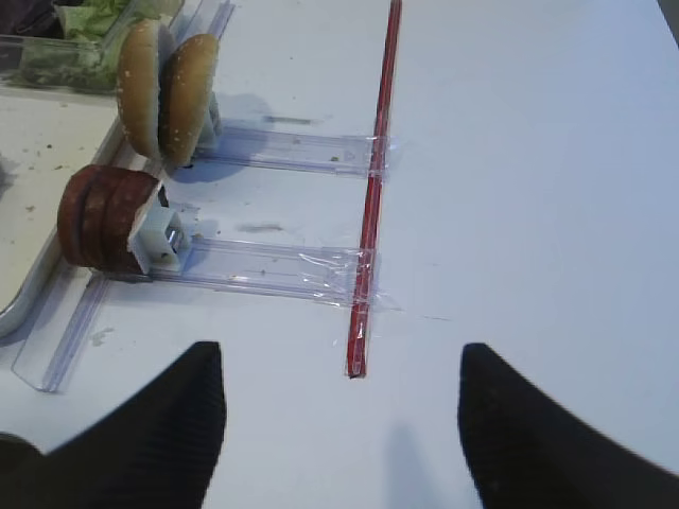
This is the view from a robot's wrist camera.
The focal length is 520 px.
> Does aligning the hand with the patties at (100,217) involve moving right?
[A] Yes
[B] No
B
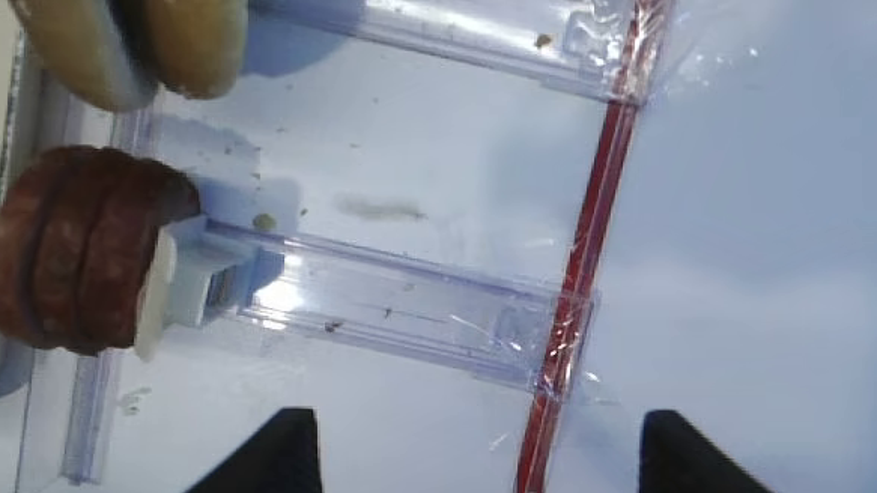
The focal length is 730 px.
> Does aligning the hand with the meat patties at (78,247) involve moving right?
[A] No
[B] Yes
A
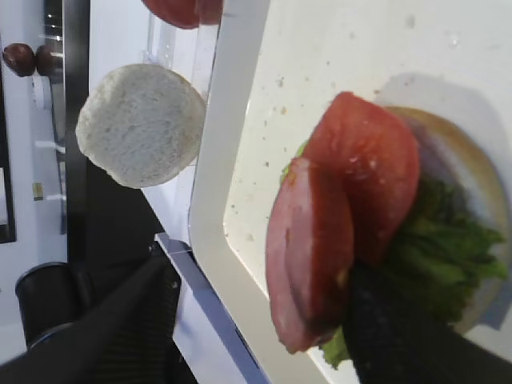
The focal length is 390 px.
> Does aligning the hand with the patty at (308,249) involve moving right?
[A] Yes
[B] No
A
